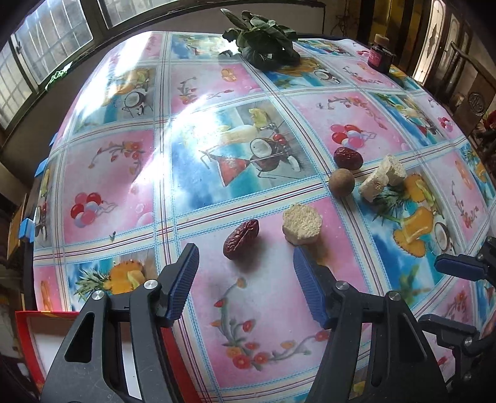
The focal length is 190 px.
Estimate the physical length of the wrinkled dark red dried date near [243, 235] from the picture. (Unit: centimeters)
Approx. 3.3 cm.

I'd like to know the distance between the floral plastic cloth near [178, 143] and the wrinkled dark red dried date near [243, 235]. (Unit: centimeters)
Approx. 13.0 cm.

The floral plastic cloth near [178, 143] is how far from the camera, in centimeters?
Approx. 19.2 cm.

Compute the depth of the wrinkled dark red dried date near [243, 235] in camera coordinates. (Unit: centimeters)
Approx. 12.7 cm.

